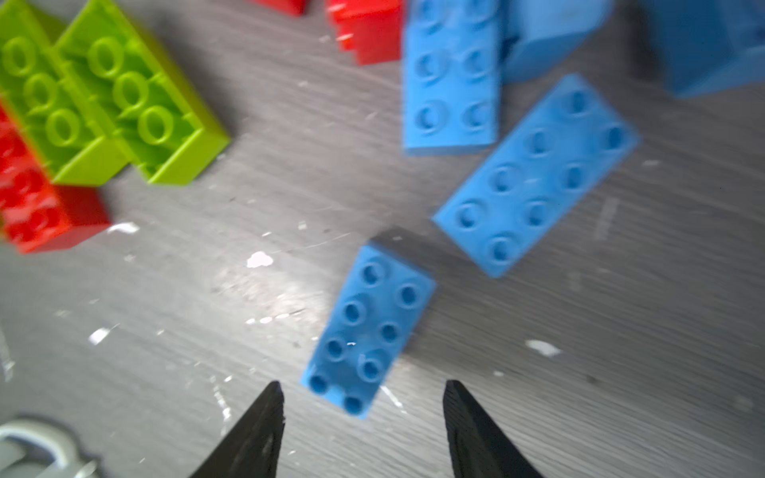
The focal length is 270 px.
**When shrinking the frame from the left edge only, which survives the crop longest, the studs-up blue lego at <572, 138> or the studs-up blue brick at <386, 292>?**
the studs-up blue lego

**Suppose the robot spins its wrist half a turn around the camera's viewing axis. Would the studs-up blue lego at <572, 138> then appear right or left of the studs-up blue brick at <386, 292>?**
left

